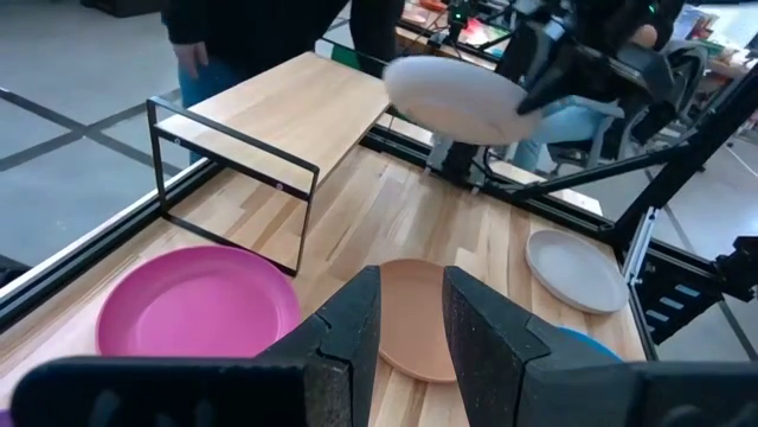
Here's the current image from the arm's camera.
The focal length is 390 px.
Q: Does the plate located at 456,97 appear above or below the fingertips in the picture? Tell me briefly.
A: The plate located at 456,97 appears above the fingertips in the picture.
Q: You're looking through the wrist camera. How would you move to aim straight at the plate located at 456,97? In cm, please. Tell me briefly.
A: Adjust 6.8 centimetres to the right and 3.5 centimetres up.
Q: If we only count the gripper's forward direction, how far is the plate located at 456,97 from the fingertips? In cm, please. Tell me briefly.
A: 32.8 centimetres forward.
